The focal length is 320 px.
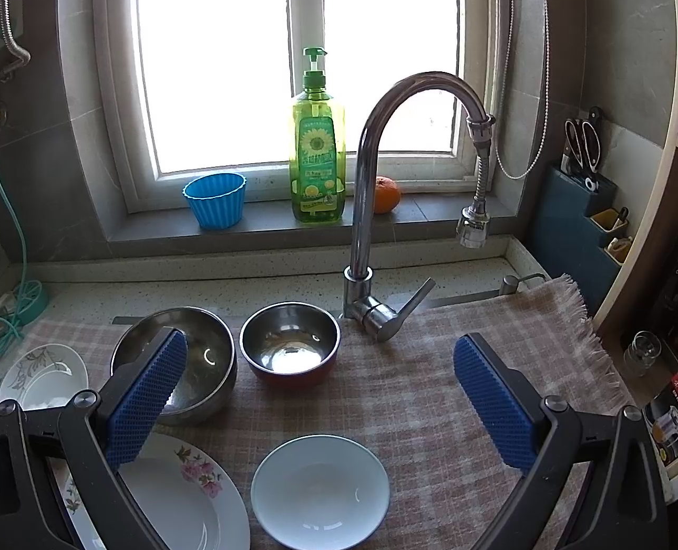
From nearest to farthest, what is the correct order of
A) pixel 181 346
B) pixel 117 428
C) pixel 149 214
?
pixel 117 428 → pixel 181 346 → pixel 149 214

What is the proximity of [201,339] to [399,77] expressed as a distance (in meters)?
0.583

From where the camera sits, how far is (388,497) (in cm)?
21.4

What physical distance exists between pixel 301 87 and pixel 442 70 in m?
0.303

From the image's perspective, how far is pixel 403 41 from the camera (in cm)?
50.1

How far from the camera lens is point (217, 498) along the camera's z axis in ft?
0.755

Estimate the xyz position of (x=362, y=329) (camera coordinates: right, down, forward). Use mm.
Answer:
(33, 74, 434)

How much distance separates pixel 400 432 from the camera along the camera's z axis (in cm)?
31.6

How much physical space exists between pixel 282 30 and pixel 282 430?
606 millimetres

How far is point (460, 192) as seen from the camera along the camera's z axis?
2.134ft

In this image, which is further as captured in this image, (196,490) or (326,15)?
(326,15)

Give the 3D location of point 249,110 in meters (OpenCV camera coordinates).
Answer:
(-0.164, -0.305, 0.531)

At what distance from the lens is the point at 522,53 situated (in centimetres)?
42.2

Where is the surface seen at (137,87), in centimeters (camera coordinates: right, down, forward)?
(-36.8, -33.6, 43.3)

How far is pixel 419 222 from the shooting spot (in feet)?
1.819

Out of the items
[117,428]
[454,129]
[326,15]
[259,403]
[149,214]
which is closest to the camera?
[117,428]

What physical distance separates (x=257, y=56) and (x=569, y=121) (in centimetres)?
54.6

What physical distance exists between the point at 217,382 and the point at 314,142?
1.162 ft

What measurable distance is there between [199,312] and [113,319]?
254mm

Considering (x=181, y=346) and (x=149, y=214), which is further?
(x=149, y=214)

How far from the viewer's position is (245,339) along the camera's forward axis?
351mm

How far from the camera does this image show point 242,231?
20.67 inches
